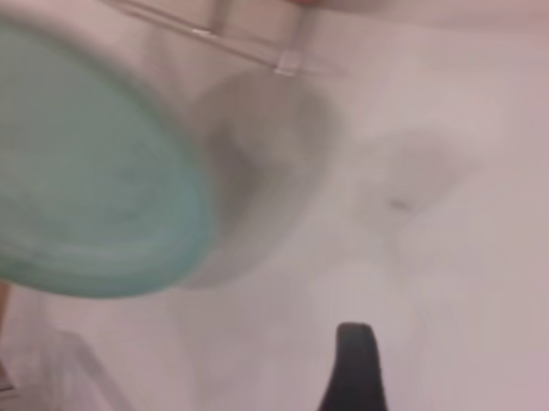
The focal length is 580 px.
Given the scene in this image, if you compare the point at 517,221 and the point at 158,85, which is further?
the point at 158,85

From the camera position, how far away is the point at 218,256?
384 millimetres

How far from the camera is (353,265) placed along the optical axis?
0.305m

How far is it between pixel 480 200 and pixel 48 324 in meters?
0.438

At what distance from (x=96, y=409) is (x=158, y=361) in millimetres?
98

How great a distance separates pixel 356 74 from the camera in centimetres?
31.1

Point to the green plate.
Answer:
(74, 175)

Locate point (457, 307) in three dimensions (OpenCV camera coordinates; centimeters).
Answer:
(8.3, 4.6, 26.2)

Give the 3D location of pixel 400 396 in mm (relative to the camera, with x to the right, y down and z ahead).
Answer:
(61, 93, 280)

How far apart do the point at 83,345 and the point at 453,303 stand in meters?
0.351

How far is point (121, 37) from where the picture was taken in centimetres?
48.3

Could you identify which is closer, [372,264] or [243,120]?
[372,264]

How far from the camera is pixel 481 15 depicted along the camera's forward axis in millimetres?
264

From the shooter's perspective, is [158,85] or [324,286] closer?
[324,286]

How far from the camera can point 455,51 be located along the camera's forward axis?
272 mm

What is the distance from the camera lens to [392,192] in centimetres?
29.1

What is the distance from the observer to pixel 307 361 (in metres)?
0.323

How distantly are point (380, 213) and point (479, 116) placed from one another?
6.7 centimetres
